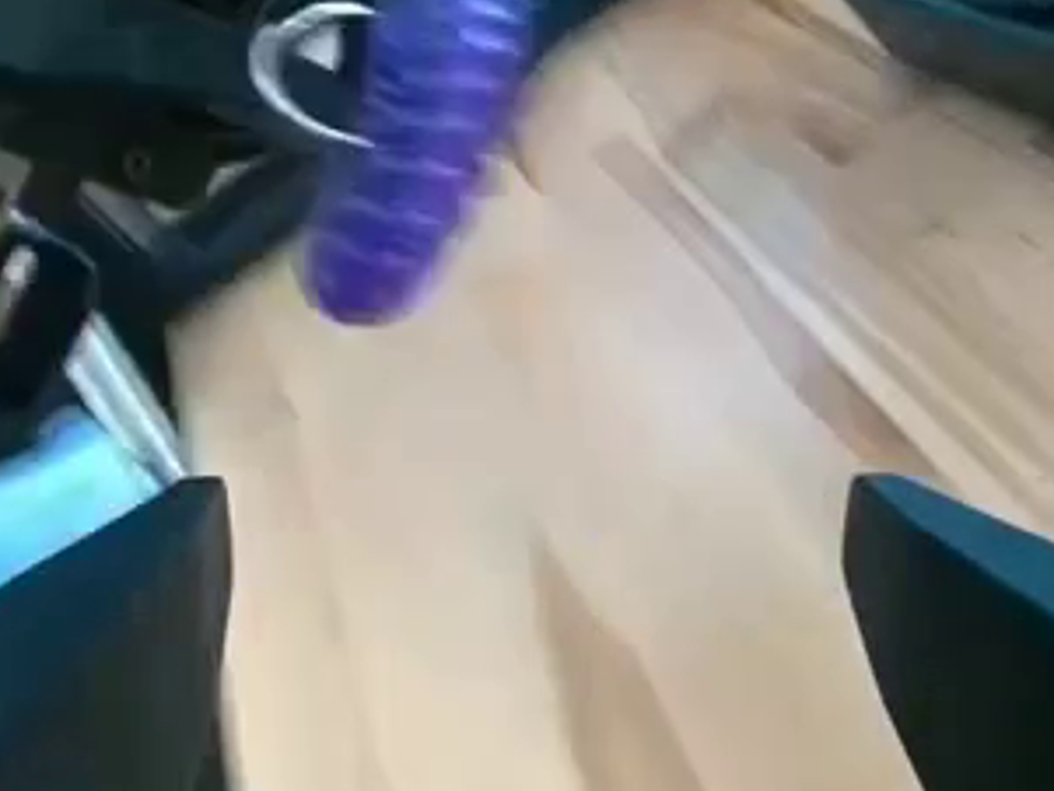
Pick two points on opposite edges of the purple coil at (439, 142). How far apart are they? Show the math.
Real span ≈ 1.5 cm
Edges: (358, 117), (488, 158)
Apparent span = √((488 − 358)² + (158 − 117)²) = 136 px
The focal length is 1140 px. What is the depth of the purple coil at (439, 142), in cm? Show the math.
Depth = focal length × real span / apparent span = 1140 × 1.5 / 136 = 12.6 cm
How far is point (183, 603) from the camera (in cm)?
8.9
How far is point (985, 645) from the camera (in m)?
0.084
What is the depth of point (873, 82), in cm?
40.5
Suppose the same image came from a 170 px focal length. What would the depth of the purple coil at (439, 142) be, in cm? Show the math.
Depth = focal length × real span / apparent span = 170 × 1.5 / 136 = 1.9 cm
